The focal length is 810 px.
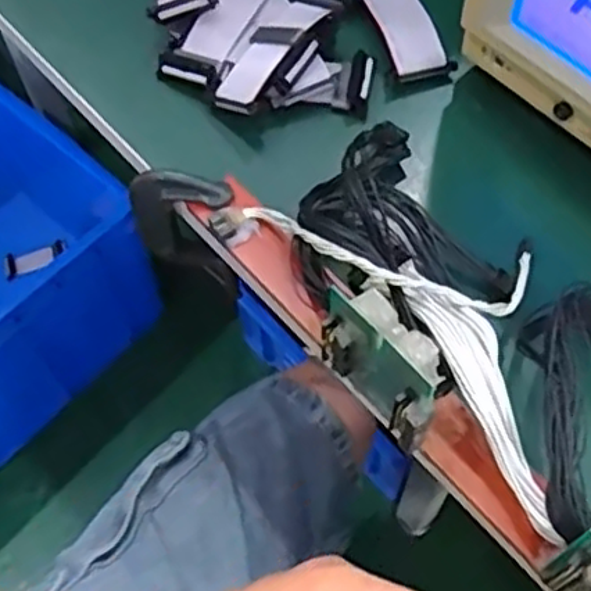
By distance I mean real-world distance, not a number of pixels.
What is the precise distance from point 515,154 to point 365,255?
0.15 metres

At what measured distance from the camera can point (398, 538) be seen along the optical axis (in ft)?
3.65

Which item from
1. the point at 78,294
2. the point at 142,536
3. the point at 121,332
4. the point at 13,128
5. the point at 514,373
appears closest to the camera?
the point at 514,373

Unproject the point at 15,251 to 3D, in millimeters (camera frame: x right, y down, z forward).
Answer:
(-462, -74, 1377)

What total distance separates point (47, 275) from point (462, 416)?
0.73 metres

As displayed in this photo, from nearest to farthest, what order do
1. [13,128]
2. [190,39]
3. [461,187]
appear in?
[461,187], [190,39], [13,128]

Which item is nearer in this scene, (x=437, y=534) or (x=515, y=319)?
(x=515, y=319)

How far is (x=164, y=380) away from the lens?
3.975 ft

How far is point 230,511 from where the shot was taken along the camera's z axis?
1.917 feet

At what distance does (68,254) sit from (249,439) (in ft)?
1.60

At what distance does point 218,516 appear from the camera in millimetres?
581

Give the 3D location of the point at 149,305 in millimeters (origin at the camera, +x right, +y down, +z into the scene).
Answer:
(-211, 14, 1197)

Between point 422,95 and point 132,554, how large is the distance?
1.167 feet

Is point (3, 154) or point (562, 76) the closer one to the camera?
point (562, 76)

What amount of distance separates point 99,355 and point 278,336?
0.26 meters

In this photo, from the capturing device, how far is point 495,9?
0.44m

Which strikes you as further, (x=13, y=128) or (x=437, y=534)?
(x=13, y=128)

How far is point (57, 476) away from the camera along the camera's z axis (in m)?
1.17

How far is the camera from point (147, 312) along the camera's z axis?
1198 mm

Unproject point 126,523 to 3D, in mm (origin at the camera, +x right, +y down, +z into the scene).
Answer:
(-113, 153, 565)

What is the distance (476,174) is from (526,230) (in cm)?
4.7

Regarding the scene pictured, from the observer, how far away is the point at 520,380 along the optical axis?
40.8 centimetres

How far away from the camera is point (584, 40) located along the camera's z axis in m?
0.41
